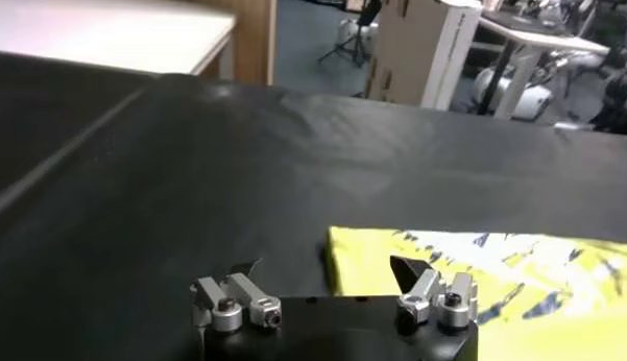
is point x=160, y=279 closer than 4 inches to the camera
No.
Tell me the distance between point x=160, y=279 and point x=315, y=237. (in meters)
0.131 meters
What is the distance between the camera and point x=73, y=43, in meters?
The camera is 0.573 meters from point x=73, y=43.
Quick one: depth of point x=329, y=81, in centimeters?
The depth is 299.8 centimeters.
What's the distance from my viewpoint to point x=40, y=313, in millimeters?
It's roughly 210 millimeters from the lens.
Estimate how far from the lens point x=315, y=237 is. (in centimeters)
Roughly 31.0 centimeters.
